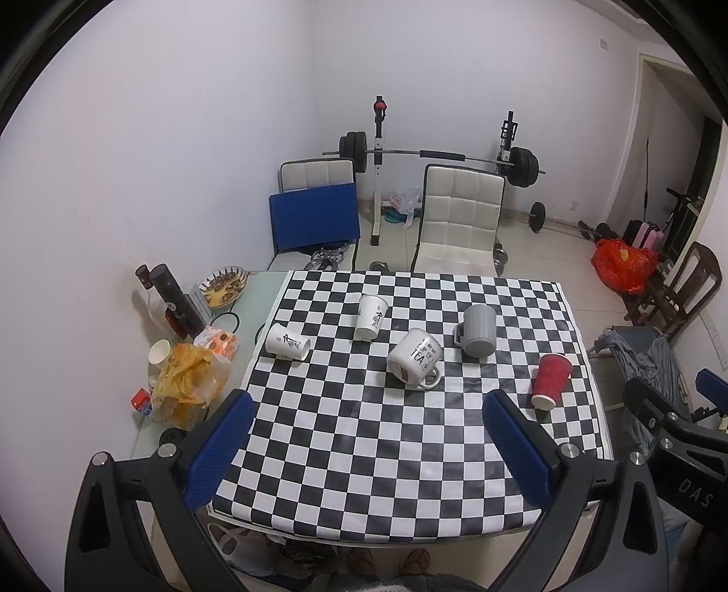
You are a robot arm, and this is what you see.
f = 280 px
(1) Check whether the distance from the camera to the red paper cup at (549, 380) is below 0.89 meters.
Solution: Yes
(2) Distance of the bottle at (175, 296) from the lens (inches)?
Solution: The camera is 21.5 inches from the bottle at (175, 296).
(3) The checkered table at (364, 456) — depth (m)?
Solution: It's about 0.497 meters away.
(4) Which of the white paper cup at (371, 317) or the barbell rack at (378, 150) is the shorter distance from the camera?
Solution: That's the white paper cup.
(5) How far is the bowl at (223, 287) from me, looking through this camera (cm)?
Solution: The camera is 81.0 centimeters from the bowl at (223, 287).
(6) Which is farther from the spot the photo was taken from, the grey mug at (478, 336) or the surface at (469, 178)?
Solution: The surface at (469, 178), it's more distant.
